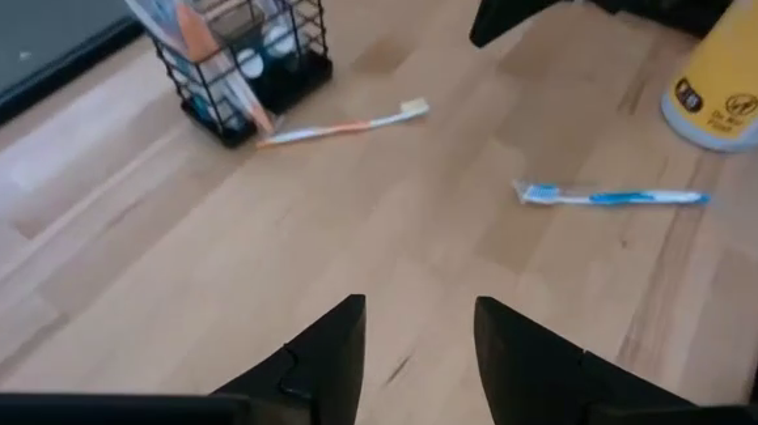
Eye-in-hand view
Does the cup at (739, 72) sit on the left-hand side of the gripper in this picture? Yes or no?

no

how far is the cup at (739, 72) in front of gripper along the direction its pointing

The remaining forward travel before the fingers are even with the cup at (739, 72) is 31.4 cm.

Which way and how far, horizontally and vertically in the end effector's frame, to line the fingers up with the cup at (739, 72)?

To center the cup at (739, 72) on the tool axis, the gripper moves 31.4 cm to the right and 6.8 cm up.

